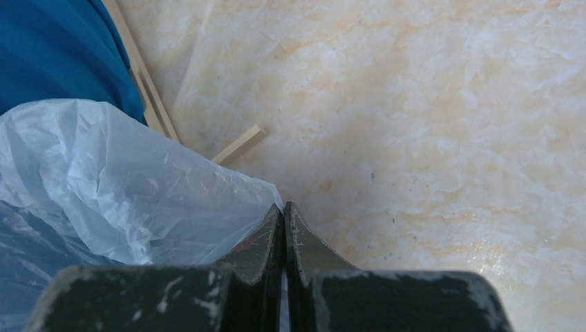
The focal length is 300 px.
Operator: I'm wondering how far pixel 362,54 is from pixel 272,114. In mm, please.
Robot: 143 mm.
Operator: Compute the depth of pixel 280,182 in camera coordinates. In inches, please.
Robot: 15.7 in.
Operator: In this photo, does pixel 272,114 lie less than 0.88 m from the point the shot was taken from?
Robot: Yes.
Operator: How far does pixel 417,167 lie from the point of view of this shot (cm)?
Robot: 33.7 cm.
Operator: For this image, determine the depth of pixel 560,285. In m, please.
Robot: 0.273 m.
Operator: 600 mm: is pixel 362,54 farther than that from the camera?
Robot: No.
